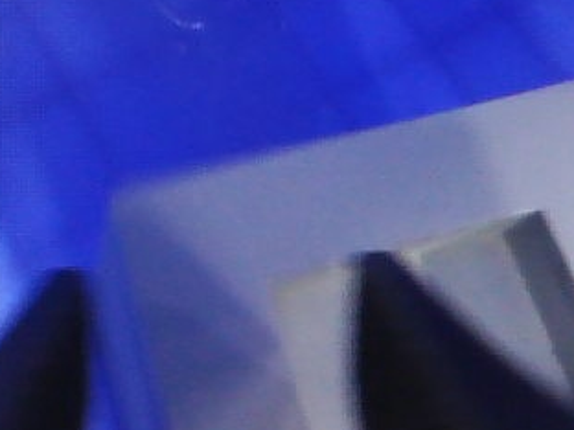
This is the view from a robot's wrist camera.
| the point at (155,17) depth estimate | 23.5 cm |
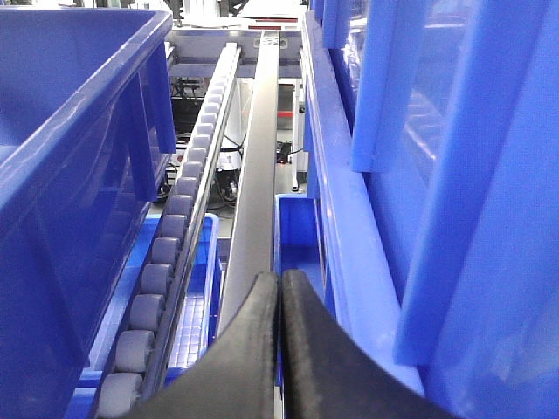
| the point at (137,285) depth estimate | 38.7 cm |
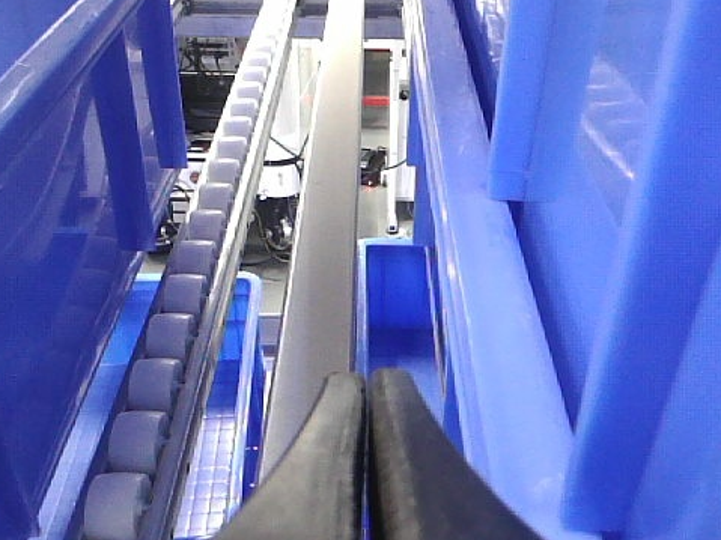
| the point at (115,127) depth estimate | 38.6 cm |
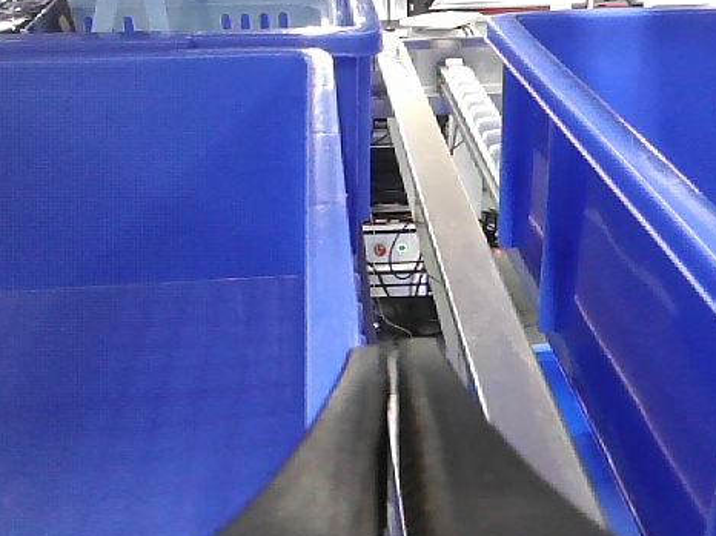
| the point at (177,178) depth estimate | 46.8 cm |
